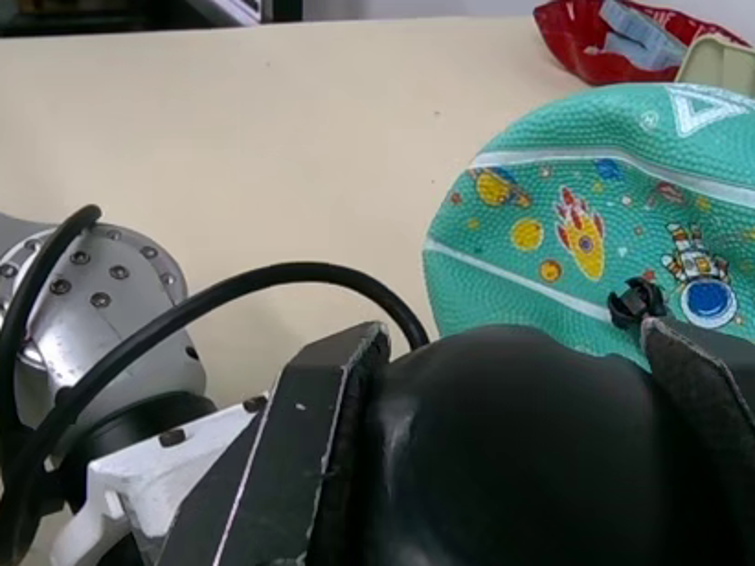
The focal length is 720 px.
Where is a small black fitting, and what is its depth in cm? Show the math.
Location: (638, 302)
Edge pixels: (610, 312), (659, 292)
Size in pixels = √((659 - 610)² + (312 - 292)²) = 53 px
Actual size ≈ 1.8 cm
Distance from the camera = focal length · actual size / size in pixels = 720 · 1.8 / 53 = 24.5 cm
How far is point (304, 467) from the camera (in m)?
0.064
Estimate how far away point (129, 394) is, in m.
0.206
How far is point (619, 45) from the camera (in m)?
0.762
